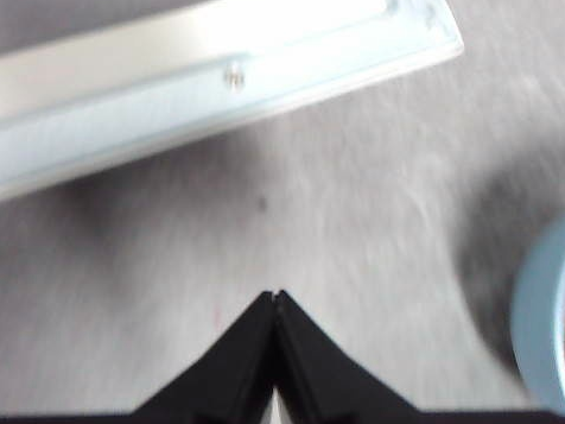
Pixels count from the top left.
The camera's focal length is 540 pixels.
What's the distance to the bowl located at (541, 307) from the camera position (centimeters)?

19.6 cm

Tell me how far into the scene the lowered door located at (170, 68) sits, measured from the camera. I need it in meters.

0.173 m

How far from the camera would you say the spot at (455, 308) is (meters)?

0.240 m

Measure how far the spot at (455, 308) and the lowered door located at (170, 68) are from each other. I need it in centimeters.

15.8 cm

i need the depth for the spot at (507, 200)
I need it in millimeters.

251 mm

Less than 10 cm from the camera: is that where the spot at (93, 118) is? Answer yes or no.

no

